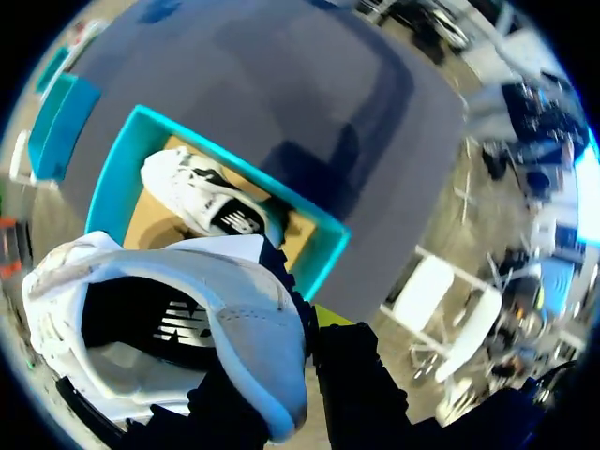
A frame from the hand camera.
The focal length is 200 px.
Input: So how far is the surface at 428,142 from the surface at 238,170? Give it in mm. No need to be exact.
Output: 458 mm.
Input: depth of the surface at 467,261
Give it in mm. No need to be exact.
Output: 1425 mm.
Input: depth from camera for the surface at 230,83
Give it in mm. No need to be exact.
Output: 318 mm.
Input: For this image, is the camera closer to the surface at 238,170 or not, when compared with the surface at 413,364? Write 1 for yes and 0 for no.
Output: 1
Input: How far into the scene is the surface at 327,228, counting from the camera? Give it in mm. No need to be exact.
Output: 306 mm.
Input: Please determine how far apart the surface at 413,364 and the surface at 322,294 are. Give it in mm. No need to be exact.
Output: 2087 mm.
